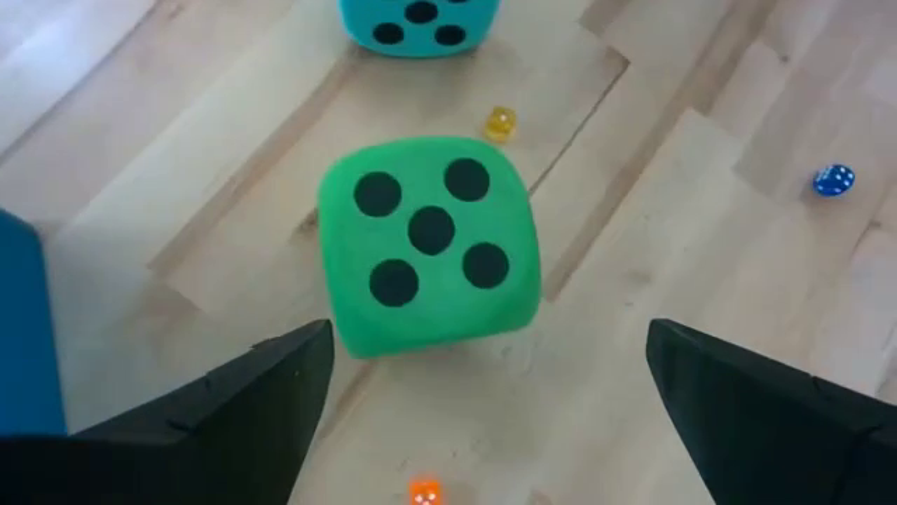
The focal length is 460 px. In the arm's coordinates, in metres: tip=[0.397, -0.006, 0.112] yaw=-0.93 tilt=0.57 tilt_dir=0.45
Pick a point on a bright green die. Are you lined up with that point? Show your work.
Bright green die: pixel (430, 246)
Where the gripper would land: (464, 341)
Gap right in the picture ≈ -0.013 m
Gap up in the picture ≈ 0.033 m
Picture right, in the arm's axes = (cos(yaw), sin(yaw)) = (cos(-0.93), sin(-0.93)) = (0.598, -0.802)
Picture up, in the arm's axes = (-sin(yaw), cos(yaw)) = (0.802, 0.598)
Move = gap right × picture right + gap up × picture up = -0.013 × (0.598, -0.802) + 0.033 × (0.802, 0.598) = (0.019, 0.030) m
Target = tip + move = (0.397, -0.006) + (0.019, 0.030) = (0.416, 0.024) m
Distance to move = √(0.019² + 0.030²) = 0.036 m
Lined up (within 0.02 m)? 0.036 ≥ 0.02, so no
